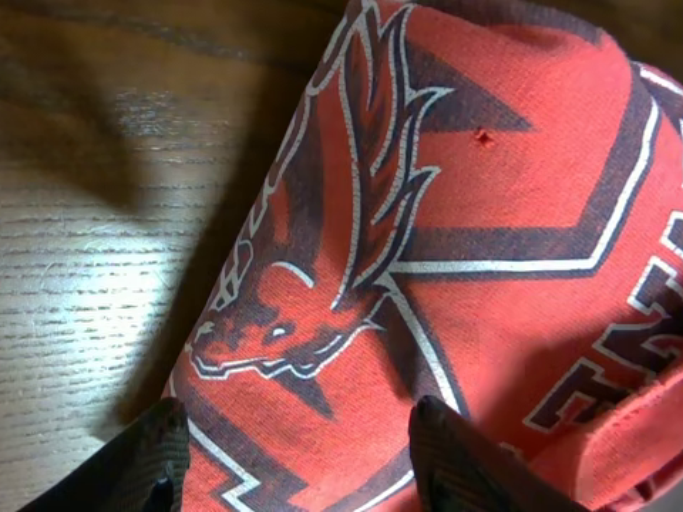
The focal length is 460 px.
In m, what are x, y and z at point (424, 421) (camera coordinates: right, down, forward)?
(0.015, 0.031, 0.088)

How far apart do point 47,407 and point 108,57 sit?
0.099 meters

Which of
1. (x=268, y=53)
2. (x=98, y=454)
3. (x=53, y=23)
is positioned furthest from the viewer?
(x=268, y=53)

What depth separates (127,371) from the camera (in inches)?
5.23

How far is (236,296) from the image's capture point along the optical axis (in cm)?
11.0

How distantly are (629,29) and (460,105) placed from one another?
0.102 meters

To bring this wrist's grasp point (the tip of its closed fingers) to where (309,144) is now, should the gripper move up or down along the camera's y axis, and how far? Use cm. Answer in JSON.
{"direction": "up", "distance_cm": 5.9}

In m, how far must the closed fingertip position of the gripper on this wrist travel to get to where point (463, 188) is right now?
0.058

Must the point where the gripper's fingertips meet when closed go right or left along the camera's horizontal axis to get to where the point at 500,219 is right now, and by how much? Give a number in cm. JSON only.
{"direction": "right", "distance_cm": 4.2}

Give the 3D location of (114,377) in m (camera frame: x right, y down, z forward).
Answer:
(-0.068, 0.036, 0.132)

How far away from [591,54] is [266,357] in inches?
3.73

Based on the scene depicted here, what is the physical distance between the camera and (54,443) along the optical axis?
0.436 feet

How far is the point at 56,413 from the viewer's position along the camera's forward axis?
0.129 meters

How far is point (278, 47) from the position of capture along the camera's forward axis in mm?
111

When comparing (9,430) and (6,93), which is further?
(9,430)

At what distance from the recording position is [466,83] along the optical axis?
9.1cm

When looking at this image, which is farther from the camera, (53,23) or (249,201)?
(249,201)

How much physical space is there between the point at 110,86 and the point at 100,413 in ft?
0.316

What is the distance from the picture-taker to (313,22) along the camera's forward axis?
0.112 m

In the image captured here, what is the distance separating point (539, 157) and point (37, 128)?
0.352 ft

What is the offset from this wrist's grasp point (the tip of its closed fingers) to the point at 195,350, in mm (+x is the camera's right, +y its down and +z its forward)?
(-28, -10, 21)

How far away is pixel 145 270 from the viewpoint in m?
0.122

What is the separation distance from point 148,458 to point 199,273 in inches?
2.60

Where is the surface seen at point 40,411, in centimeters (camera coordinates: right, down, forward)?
(-8.8, 4.6, 12.7)

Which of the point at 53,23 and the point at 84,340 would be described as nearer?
the point at 53,23

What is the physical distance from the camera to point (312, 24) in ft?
0.369

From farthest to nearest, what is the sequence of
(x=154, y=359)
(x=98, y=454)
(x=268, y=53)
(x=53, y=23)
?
(x=154, y=359), (x=268, y=53), (x=53, y=23), (x=98, y=454)
